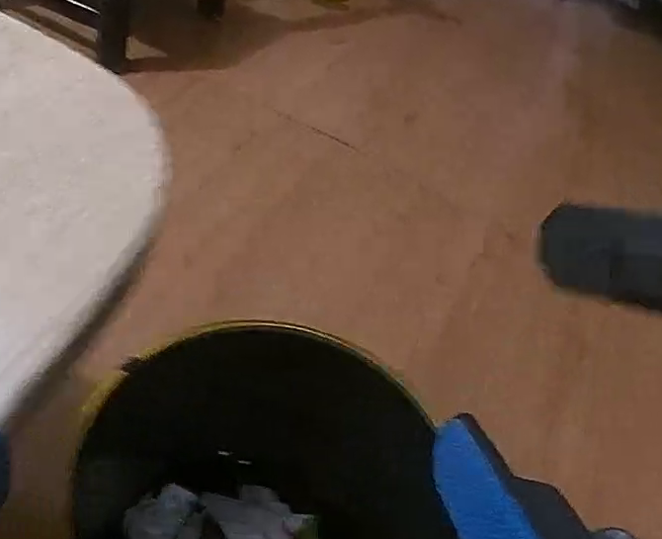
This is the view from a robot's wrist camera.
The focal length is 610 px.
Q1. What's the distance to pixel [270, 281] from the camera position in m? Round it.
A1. 0.76 metres.

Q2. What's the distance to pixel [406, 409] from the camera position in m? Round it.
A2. 0.40 metres.

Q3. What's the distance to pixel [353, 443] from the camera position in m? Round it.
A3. 0.46 metres.

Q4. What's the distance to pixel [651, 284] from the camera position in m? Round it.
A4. 0.10 metres.

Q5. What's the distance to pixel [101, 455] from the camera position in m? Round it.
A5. 0.36 metres.

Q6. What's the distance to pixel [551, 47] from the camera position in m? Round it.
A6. 1.67 metres.

